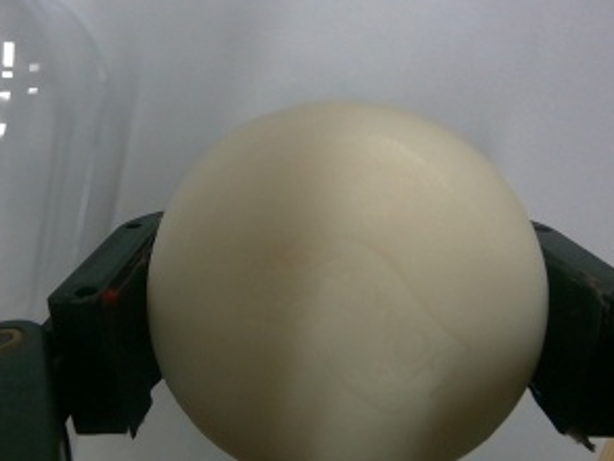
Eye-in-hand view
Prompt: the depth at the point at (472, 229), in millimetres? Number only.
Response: 69

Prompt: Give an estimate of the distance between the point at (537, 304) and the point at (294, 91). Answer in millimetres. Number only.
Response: 74

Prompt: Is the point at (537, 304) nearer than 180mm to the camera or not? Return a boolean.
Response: True

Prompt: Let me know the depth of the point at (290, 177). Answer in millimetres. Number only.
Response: 67

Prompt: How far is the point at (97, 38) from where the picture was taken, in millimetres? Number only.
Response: 112

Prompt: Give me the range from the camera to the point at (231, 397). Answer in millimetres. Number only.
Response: 71

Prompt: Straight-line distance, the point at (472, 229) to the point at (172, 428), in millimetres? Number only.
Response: 112

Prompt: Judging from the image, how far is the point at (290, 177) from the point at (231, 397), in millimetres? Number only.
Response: 36

